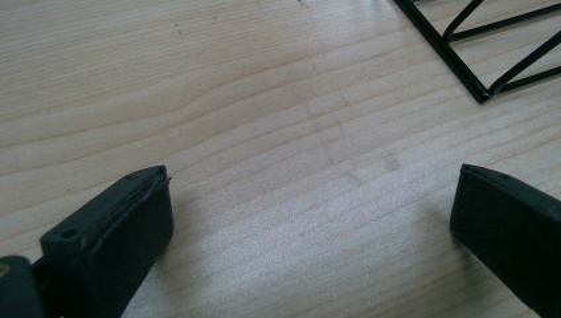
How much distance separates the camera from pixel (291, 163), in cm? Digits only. 11.6
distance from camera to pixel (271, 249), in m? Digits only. 0.103
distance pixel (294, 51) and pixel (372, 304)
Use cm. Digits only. 11.2
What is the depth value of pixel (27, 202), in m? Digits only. 0.110
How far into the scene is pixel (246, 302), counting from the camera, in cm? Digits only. 9.5
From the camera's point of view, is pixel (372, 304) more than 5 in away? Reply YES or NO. NO
